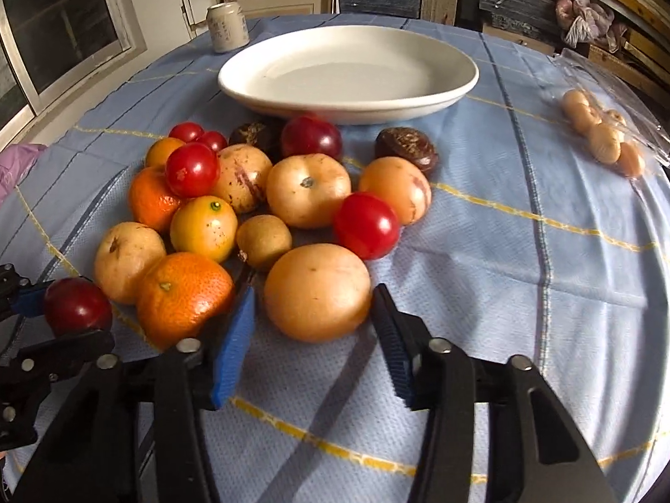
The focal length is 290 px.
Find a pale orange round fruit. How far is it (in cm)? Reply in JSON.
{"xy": [317, 292], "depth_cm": 10.8}
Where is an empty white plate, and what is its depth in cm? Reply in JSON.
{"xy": [348, 75], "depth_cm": 27.2}
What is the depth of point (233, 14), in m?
0.361
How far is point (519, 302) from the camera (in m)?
0.116
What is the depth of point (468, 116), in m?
0.223
